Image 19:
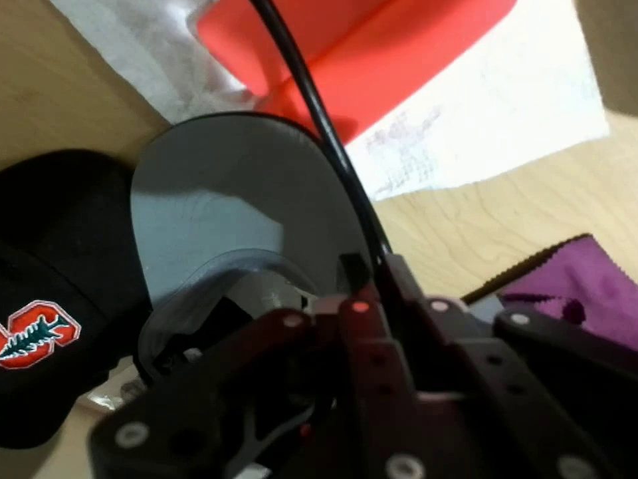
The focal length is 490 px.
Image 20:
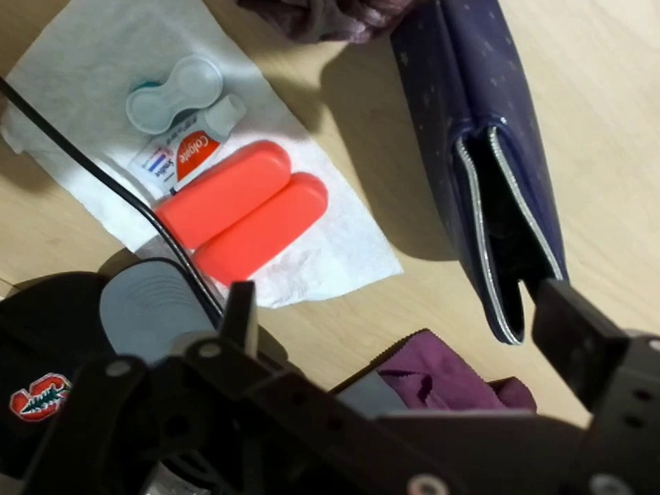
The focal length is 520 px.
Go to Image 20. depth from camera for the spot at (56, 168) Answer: Roughly 35.9 centimeters
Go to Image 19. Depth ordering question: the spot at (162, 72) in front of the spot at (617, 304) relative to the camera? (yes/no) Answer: Yes
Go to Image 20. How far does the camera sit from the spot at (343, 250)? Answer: Roughly 39.5 centimeters
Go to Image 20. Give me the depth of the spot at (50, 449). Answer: Roughly 8.3 centimeters
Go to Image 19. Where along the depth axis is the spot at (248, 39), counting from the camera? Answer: Roughly 19.7 centimeters
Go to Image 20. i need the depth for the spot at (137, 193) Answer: Roughly 36.7 centimeters
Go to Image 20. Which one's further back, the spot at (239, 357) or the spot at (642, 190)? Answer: The spot at (642, 190)
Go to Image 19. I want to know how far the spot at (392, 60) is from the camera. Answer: Roughly 20.1 centimeters
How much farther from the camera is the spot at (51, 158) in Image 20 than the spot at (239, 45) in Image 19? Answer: 15.4 centimeters
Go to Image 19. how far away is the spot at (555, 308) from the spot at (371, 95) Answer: Roughly 20.2 centimeters
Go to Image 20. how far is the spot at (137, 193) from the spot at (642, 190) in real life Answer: Roughly 34.8 centimeters
